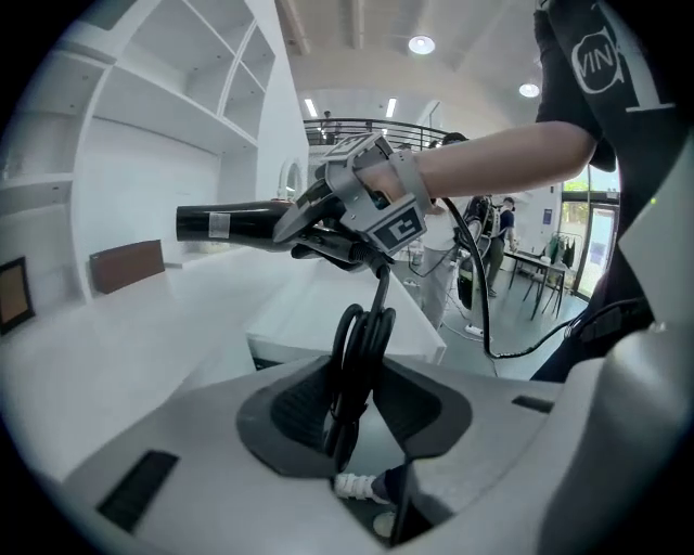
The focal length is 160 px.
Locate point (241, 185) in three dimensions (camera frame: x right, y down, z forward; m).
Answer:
(-0.544, -0.460, 0.678)

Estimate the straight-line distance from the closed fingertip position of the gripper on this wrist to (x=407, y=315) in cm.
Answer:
20.6

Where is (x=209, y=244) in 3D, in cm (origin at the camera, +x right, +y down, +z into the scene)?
(-55.9, -13.0, 53.6)

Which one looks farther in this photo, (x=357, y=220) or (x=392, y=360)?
(x=357, y=220)

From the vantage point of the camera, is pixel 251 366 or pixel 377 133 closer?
pixel 377 133

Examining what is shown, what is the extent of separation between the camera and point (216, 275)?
0.36 meters

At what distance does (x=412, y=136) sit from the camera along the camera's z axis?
11.081 ft

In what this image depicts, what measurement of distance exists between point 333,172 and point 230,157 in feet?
2.99

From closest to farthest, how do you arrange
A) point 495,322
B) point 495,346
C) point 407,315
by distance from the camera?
point 407,315 → point 495,346 → point 495,322

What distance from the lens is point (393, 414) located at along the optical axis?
80mm

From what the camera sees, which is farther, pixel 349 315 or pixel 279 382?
pixel 349 315

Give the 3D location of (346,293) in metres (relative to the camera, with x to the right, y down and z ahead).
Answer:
(-0.009, 0.063, 0.614)

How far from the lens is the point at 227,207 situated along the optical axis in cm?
18.9

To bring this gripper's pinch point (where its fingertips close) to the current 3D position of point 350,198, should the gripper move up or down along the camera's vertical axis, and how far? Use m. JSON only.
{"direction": "up", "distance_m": 0.135}

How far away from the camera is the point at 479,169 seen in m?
0.11

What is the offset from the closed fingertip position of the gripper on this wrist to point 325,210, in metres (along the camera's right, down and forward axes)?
(-0.036, -0.133, 0.079)

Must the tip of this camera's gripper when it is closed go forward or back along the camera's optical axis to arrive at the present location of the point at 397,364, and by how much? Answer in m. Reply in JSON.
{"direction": "back", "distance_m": 0.024}

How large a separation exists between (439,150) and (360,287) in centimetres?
58.3

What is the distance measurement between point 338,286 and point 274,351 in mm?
465

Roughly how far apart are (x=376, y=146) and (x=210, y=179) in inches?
36.51

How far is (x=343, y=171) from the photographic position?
0.15 meters

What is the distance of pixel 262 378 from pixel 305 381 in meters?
0.02

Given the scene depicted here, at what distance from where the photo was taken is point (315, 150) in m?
3.53

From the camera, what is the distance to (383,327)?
9.6cm

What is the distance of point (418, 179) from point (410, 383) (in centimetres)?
16.7

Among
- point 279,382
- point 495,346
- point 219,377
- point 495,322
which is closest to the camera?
point 279,382

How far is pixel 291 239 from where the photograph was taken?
207mm
